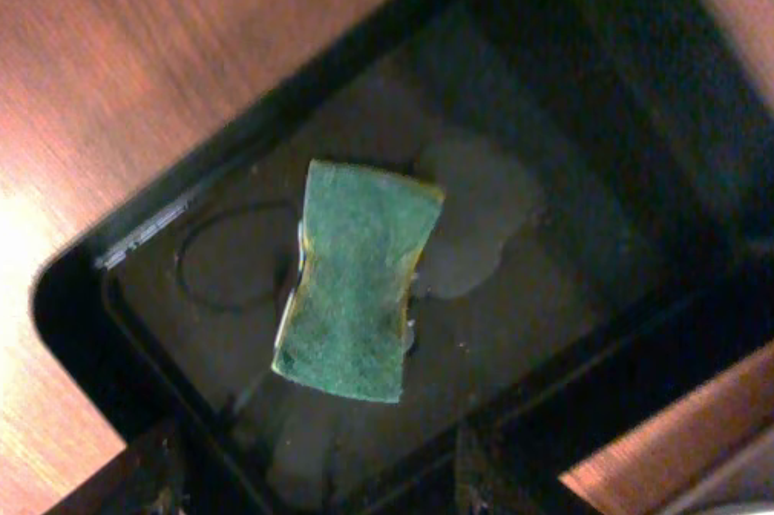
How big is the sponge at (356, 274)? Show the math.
Real size ≈ 9.1 cm
Edge pixels: (330, 393), (379, 170)
Size in the image = √((379 − 330)² + (393 − 170)²) = 228 px
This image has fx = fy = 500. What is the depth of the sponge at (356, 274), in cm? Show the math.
Depth = focal length × real size ÷ size in the image = 500 × 9.1 ÷ 228 = 20.0 cm
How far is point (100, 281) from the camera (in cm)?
22.8
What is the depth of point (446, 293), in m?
0.23
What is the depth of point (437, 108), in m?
0.22
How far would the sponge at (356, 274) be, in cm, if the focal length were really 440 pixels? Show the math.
Depth = focal length × real size ÷ size in the image = 440 × 9.1 ÷ 228 = 17.6 cm
